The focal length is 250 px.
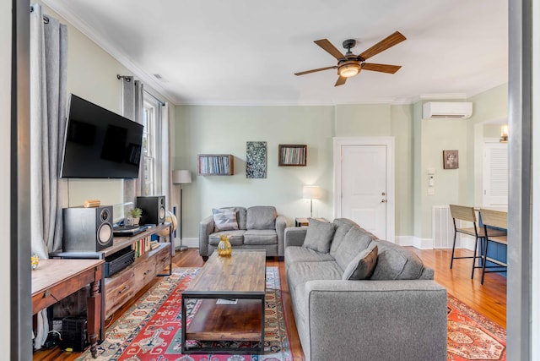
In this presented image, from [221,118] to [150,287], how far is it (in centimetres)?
314

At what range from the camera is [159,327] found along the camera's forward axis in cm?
228

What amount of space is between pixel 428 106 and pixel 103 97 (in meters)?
5.00

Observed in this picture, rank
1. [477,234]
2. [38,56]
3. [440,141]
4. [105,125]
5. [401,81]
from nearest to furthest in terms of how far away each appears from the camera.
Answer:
[38,56], [105,125], [477,234], [401,81], [440,141]

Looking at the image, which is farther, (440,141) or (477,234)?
(440,141)

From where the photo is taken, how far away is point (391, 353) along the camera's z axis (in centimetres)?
159

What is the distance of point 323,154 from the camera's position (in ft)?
16.4

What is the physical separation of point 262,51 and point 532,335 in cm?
315

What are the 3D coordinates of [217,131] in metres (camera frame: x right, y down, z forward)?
(-1.02, -0.95, 4.93)

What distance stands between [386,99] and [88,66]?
4652 mm

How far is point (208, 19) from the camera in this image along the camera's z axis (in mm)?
2410

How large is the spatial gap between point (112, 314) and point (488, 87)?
611 centimetres

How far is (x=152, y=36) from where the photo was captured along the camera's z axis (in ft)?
8.87

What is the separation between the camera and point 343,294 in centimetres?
160

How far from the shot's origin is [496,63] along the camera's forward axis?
11.1ft

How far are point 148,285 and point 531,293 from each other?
11.7 feet

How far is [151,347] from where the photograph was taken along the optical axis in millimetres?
2018

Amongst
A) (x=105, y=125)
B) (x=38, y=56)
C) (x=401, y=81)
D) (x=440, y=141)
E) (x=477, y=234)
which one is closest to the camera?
(x=38, y=56)

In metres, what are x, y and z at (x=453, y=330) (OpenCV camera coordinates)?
(1.61, 1.32, 2.22)

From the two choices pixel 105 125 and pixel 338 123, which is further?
pixel 338 123

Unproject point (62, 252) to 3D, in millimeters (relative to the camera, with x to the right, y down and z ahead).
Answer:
(-1748, 603, 2135)

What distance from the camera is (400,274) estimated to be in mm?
1742
